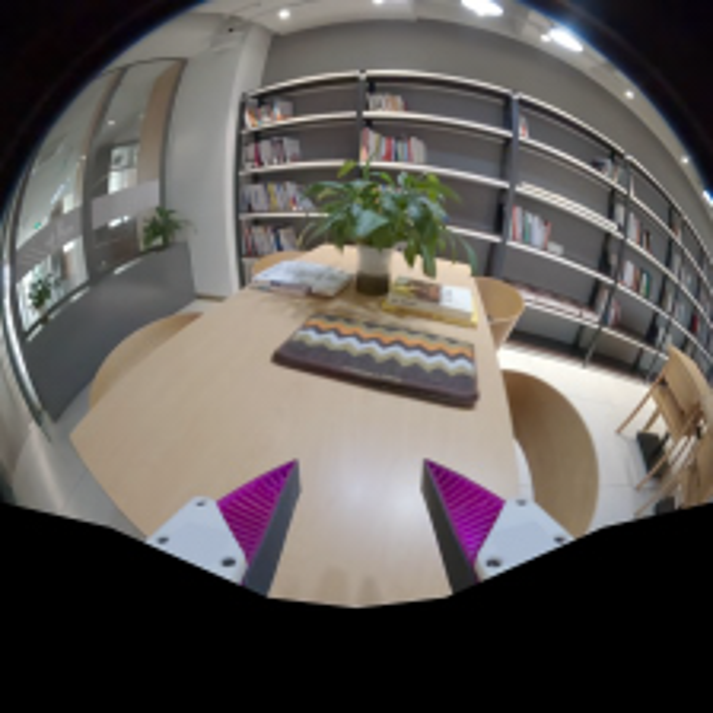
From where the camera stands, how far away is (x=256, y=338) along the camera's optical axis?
20.87 inches

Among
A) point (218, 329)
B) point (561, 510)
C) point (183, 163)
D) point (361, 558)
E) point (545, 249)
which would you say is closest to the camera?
point (361, 558)

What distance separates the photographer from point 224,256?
7.631 feet

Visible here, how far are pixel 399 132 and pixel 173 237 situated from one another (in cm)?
249.2

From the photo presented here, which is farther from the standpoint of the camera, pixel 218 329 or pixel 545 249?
pixel 545 249

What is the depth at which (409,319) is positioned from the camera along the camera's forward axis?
61.5 centimetres

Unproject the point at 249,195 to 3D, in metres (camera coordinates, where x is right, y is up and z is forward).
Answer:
(-0.946, 1.411, 2.031)

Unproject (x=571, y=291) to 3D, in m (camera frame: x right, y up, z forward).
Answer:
(1.836, 0.552, 1.802)

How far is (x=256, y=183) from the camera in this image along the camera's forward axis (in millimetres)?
2055

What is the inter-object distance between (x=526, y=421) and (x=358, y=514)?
408mm

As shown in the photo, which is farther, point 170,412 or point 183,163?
point 183,163

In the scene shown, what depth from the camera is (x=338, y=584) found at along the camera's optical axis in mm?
194

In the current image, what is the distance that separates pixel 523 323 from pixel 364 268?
2.041 m

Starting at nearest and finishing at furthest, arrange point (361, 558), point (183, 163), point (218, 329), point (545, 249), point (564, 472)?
point (361, 558) < point (564, 472) < point (218, 329) < point (545, 249) < point (183, 163)

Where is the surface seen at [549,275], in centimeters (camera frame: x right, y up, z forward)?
(157.6, 65.9, 181.2)

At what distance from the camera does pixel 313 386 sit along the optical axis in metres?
0.426

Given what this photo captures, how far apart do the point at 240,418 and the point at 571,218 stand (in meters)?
2.465

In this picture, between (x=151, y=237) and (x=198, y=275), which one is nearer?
(x=151, y=237)

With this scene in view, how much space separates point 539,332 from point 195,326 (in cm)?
253.4

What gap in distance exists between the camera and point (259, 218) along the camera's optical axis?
2.268 m

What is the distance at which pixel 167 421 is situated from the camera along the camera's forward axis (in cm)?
33.8

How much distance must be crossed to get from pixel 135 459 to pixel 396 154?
2.083m

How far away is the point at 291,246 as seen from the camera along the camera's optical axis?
2.264 meters
